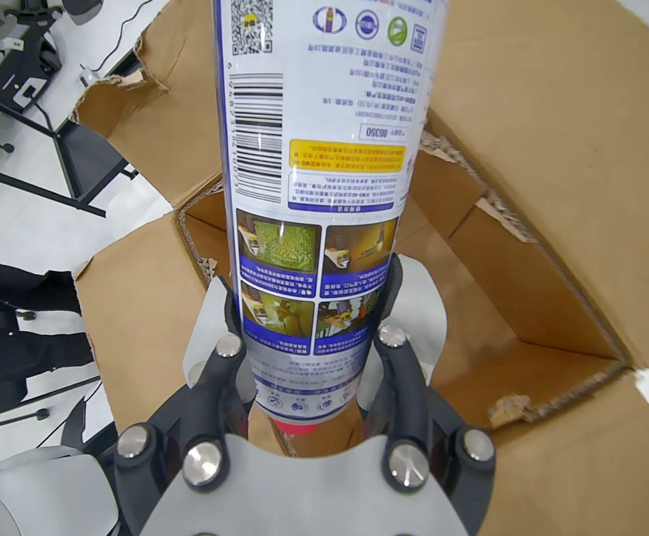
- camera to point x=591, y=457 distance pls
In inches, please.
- 6.2 in from the camera.
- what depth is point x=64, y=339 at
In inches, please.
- Depth: 34.6 in.
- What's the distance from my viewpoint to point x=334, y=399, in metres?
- Estimated at 0.107 m.
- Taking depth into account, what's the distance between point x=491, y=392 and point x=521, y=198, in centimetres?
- Just about 17.2 cm.
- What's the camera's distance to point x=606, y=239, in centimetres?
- Its depth is about 16.1 cm.
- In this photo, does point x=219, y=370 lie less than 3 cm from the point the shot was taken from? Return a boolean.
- false
